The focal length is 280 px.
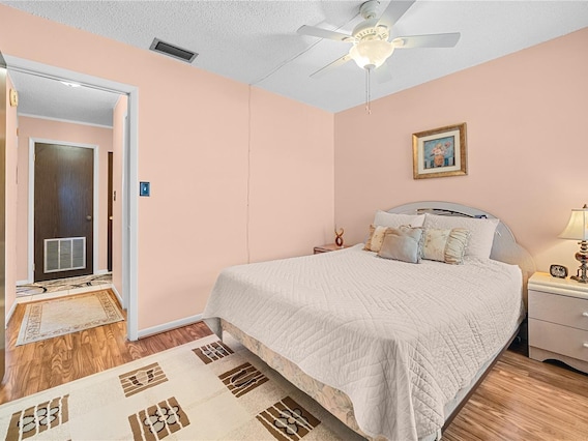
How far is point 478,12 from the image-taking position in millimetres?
2033

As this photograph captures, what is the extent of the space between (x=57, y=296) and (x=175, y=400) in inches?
119

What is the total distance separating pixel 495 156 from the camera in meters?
2.74

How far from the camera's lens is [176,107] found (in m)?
2.69

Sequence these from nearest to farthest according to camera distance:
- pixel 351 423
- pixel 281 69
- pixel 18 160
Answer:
1. pixel 351 423
2. pixel 281 69
3. pixel 18 160

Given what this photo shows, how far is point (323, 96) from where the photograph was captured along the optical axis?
3.64 m

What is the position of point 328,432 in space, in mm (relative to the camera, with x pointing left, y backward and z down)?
(-176, -1457, 1088)

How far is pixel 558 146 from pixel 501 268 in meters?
1.15

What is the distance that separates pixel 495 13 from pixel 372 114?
173cm

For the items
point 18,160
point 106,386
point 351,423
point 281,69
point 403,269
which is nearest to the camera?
point 351,423

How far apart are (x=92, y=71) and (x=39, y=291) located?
3.23 meters

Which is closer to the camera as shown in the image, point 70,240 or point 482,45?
point 482,45

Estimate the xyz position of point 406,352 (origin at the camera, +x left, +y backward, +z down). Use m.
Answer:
(-0.43, -1.10, 0.51)

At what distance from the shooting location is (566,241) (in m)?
2.37

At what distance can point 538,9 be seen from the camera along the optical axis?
2034mm

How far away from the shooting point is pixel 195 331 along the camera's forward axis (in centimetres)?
264

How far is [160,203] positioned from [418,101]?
2988 mm

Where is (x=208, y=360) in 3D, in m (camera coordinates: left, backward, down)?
(0.64, -2.11, 1.05)

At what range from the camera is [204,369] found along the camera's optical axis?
2002 millimetres

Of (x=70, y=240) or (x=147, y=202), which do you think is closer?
(x=147, y=202)

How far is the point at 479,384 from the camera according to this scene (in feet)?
5.87

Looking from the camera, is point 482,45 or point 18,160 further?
point 18,160

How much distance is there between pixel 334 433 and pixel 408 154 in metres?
2.91
